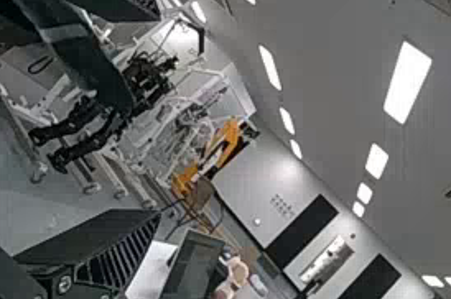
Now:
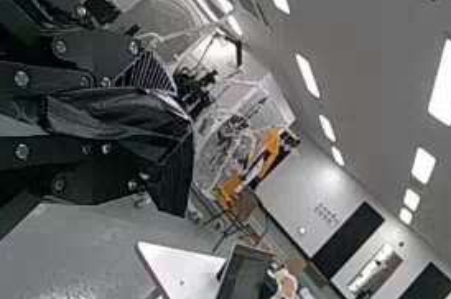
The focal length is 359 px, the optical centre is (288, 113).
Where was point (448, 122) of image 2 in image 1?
[401, 120]
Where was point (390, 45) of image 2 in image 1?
[352, 43]
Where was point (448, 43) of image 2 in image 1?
[405, 45]
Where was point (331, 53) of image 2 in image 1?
[294, 47]
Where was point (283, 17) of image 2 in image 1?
[249, 7]
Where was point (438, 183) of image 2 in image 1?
[390, 178]
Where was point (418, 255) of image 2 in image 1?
[368, 247]
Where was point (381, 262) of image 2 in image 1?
[332, 253]
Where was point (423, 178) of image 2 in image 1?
[376, 173]
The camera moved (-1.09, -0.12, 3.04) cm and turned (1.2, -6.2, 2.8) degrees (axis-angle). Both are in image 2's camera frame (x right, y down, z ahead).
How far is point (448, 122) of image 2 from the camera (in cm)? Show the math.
In image 1: (401, 120)
Lens distortion: small
With the camera's turn undone = (401, 120) rotated by (-1.2, 6.2, -2.8) degrees = (446, 121)
Disparity in x = 446 - 448 = -2 px, too small to triangulate
Depth by eye ≈ 351.4 cm
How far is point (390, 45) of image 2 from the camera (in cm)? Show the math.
In image 1: (352, 43)
Lens distortion: small
With the camera's turn undone = (352, 43) rotated by (-1.2, 6.2, -2.8) degrees = (389, 45)
Disparity in x = 389 - 390 = -1 px, too small to triangulate
Depth by eye ≈ 342.5 cm
